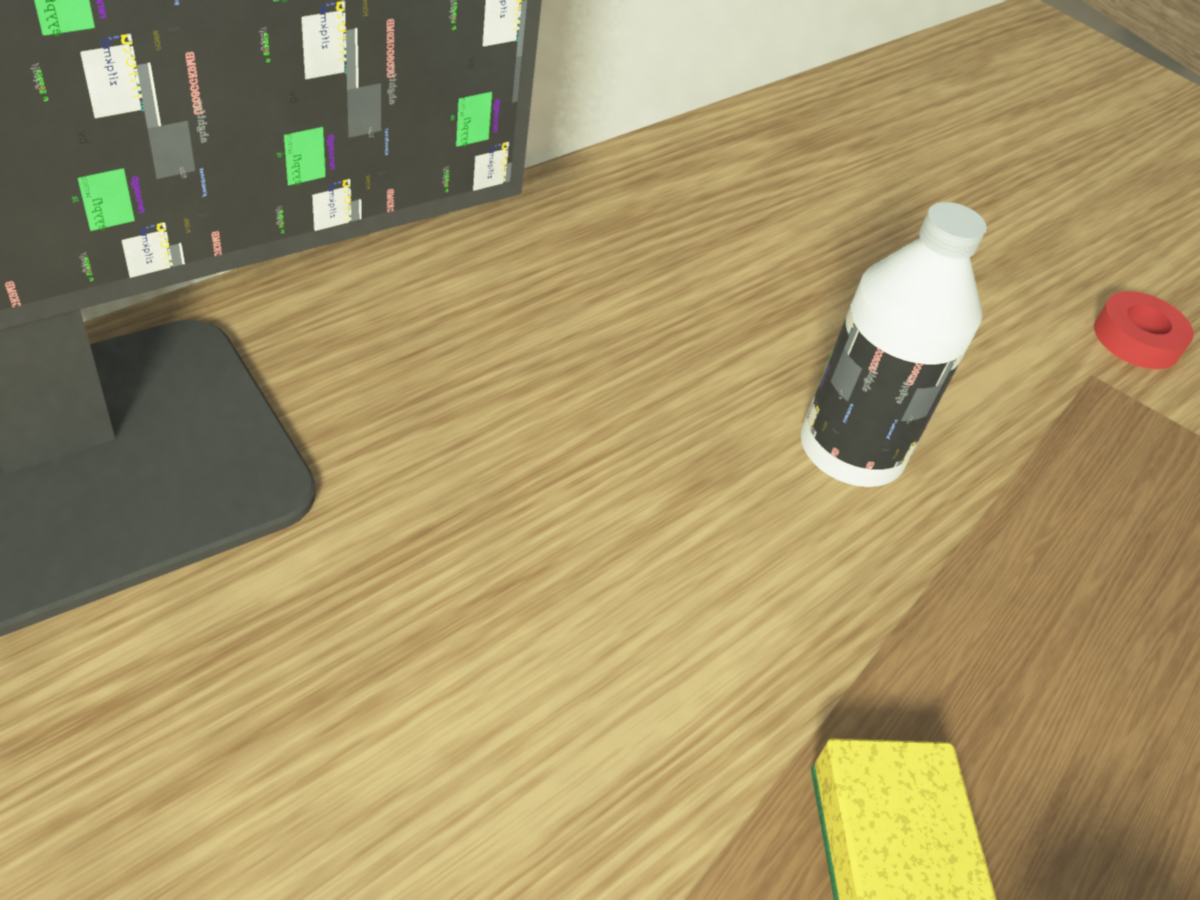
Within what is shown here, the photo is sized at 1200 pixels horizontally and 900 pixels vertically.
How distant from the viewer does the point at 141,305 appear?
67.5 cm

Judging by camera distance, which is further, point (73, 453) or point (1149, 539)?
point (1149, 539)

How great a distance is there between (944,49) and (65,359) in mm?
870

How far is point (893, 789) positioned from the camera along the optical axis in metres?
0.491

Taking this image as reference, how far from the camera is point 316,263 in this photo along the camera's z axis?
72.4 cm

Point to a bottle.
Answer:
(897,352)

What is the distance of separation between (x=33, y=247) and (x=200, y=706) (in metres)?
0.217

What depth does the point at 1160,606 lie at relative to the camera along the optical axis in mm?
626

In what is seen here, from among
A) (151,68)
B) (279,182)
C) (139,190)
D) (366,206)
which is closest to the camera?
(151,68)

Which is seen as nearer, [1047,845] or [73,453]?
[1047,845]

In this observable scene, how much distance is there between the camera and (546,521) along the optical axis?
1.988 ft

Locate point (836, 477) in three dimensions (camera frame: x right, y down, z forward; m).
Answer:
(0.142, 0.016, 0.658)

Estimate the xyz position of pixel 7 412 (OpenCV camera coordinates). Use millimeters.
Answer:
(-291, -18, 539)

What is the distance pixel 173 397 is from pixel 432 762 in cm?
26.2

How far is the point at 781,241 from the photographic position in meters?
0.815

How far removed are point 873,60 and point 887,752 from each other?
74.1 cm

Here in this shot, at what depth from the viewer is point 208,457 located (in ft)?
1.936

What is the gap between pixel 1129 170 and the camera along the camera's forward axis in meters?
0.960
